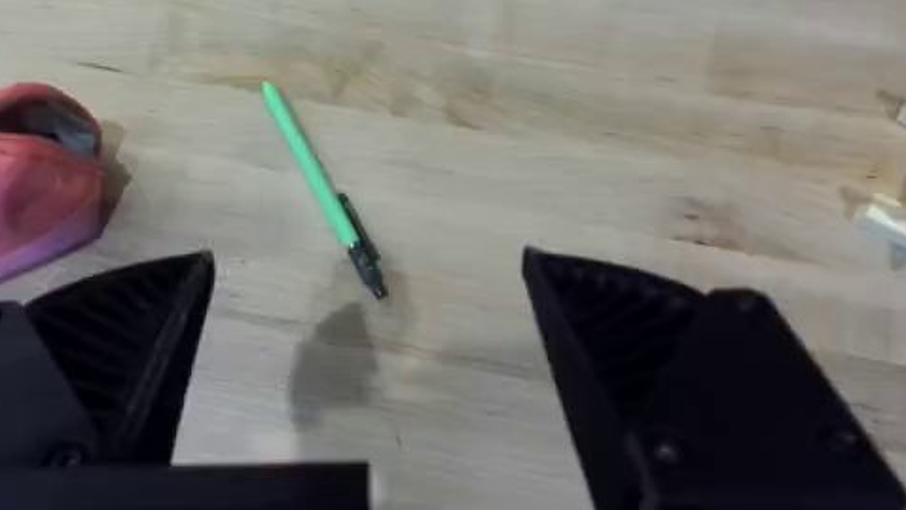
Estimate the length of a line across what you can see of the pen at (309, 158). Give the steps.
Real size ≈ 14.5 cm
Opposite edges: (268, 82), (384, 297)
Size in the image = √((384 − 268)² + (297 − 82)²) = 244 px
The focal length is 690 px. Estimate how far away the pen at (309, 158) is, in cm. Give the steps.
Depth = focal length × real size / size in the image = 690 × 14.5 / 244 = 41.0 cm
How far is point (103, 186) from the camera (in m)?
0.392
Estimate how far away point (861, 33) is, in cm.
41.0
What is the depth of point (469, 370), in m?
0.377
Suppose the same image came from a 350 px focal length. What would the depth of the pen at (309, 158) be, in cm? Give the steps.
Depth = focal length × real size / size in the image = 350 × 14.5 / 244 = 20.8 cm
